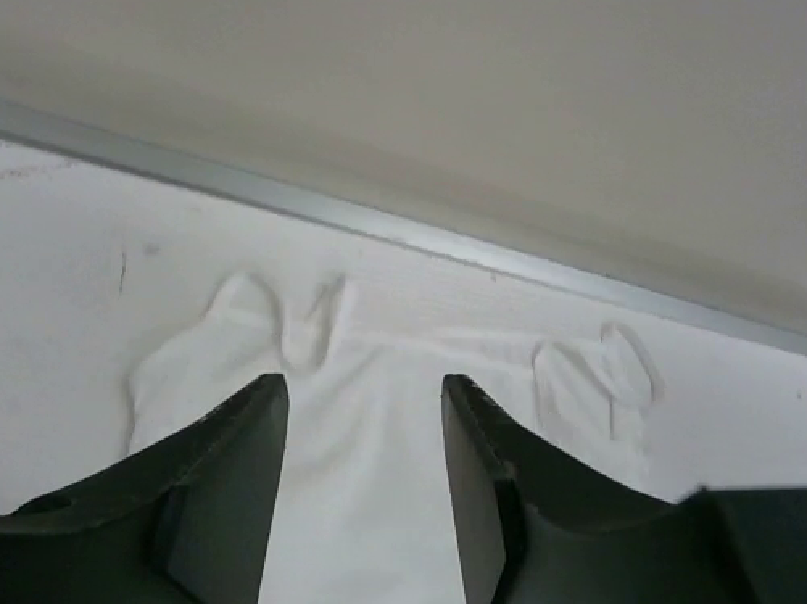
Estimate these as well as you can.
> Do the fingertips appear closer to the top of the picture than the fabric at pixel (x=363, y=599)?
Yes.
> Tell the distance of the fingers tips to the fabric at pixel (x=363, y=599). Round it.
The fingertips are 20 centimeters from the fabric at pixel (x=363, y=599).
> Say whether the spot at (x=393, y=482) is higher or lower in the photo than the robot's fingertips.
In the photo, the spot at (x=393, y=482) appears lower than the robot's fingertips.
